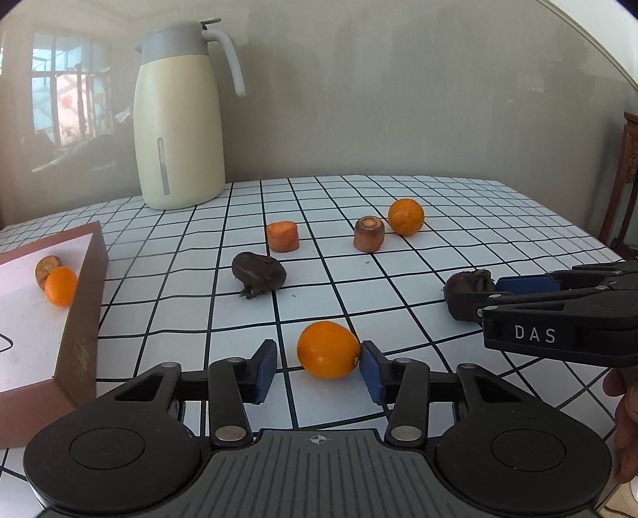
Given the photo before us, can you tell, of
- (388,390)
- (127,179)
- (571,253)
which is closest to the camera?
(388,390)

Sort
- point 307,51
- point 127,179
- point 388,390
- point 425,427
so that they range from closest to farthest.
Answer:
point 425,427 < point 388,390 < point 307,51 < point 127,179

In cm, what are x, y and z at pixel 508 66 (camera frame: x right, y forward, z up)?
(43.1, 47.6, 45.0)

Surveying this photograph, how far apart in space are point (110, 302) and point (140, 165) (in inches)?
9.23

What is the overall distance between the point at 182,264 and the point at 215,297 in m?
0.068

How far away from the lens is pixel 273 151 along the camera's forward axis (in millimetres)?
501

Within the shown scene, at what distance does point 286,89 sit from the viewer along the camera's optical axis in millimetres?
453

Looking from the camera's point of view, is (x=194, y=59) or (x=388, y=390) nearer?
(x=388, y=390)

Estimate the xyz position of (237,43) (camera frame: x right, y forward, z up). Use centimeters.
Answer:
(-13.5, 39.6, 36.4)

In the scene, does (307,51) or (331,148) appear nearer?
(307,51)

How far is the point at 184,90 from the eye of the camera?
0.314 m

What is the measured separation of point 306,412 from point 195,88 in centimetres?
38.8

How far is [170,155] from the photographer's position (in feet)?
1.110

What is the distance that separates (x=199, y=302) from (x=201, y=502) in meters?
0.189

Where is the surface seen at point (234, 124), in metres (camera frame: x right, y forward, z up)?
(-0.143, 0.464, 0.232)

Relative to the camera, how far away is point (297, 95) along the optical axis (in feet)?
1.515

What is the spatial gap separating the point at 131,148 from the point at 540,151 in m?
0.939

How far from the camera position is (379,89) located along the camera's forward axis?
1.570 feet

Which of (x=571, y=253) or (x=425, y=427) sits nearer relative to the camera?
(x=425, y=427)

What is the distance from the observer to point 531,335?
0.326 feet

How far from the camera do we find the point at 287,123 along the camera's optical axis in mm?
483

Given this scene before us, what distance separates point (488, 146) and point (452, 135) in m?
0.107

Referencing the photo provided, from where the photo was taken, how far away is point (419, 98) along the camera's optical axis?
0.497m
